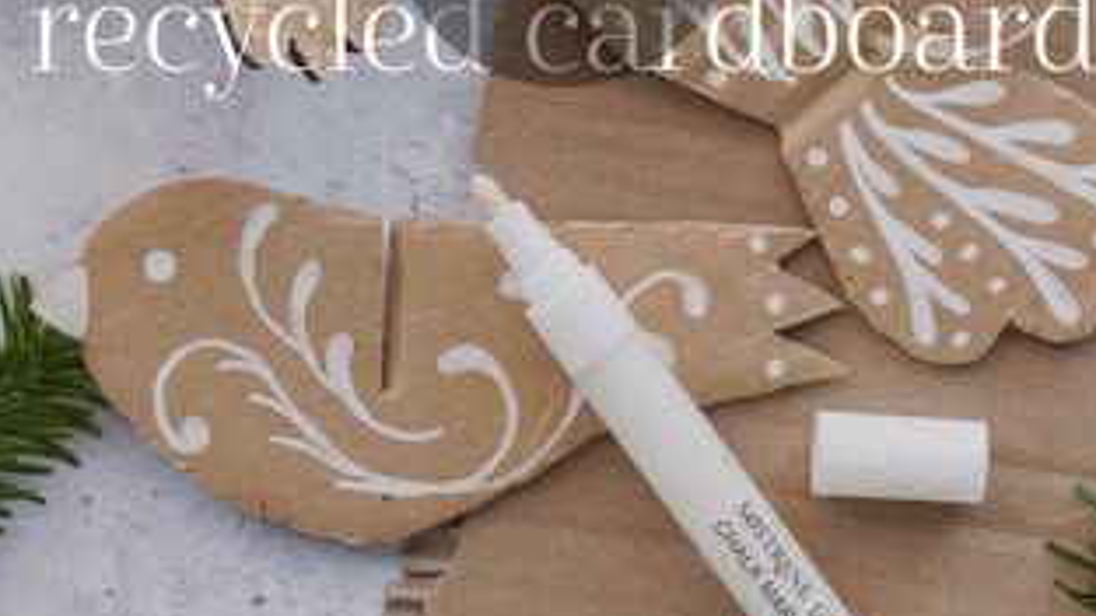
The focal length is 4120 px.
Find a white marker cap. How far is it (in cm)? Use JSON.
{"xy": [901, 456], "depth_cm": 66.3}
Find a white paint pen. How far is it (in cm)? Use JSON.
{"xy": [733, 523], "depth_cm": 65.9}
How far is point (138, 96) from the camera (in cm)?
70.2
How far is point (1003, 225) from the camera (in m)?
0.671
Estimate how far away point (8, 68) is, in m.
0.705
